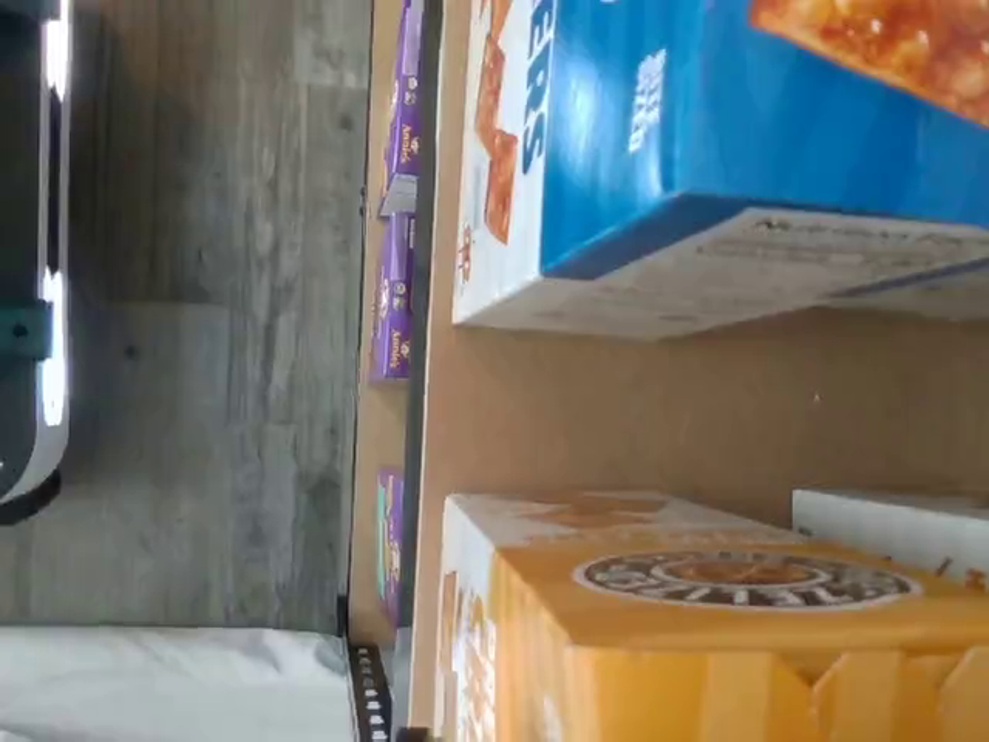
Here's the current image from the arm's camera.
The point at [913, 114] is 21.7 cm above the shelf.
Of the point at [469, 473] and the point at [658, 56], the point at [658, 56] is higher.
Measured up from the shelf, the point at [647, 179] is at 19.9 cm.
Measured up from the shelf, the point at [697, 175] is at 21.2 cm.
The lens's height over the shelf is 32.2 cm.
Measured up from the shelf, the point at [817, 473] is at 0.0 cm.
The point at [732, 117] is 21.4 cm above the shelf.
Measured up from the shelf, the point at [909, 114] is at 21.7 cm.
